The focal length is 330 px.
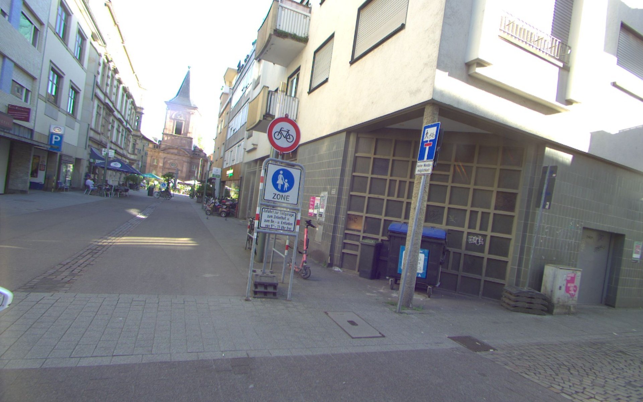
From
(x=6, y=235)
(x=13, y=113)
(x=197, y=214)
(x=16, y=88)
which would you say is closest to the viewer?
(x=6, y=235)

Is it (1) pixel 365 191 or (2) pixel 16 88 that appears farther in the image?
(2) pixel 16 88

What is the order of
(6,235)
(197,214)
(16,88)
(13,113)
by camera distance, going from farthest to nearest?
(197,214)
(16,88)
(13,113)
(6,235)

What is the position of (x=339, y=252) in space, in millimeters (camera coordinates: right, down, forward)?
(440, 1094, 8886)

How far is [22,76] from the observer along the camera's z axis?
16.2 meters

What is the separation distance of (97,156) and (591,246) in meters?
34.9

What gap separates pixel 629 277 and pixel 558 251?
10.6 ft

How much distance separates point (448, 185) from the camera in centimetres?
804

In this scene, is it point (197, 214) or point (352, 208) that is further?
point (197, 214)

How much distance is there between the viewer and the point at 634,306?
30.0 ft

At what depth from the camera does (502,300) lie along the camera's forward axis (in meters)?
7.22

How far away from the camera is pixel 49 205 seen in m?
14.5

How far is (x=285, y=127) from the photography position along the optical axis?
5.65 m

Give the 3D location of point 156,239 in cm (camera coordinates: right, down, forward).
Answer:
(-502, 85, 998)

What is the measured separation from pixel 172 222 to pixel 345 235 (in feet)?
34.1

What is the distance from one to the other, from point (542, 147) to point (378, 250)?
168 inches

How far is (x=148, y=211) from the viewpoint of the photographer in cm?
2003

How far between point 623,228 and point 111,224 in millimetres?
15768

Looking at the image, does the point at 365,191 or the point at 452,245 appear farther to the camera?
the point at 365,191

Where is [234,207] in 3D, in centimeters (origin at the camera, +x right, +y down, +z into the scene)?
(-709, -16, 2655)

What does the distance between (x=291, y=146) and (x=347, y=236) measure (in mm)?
3883

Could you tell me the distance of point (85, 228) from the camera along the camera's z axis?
9.87 meters

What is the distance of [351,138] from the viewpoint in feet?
29.3
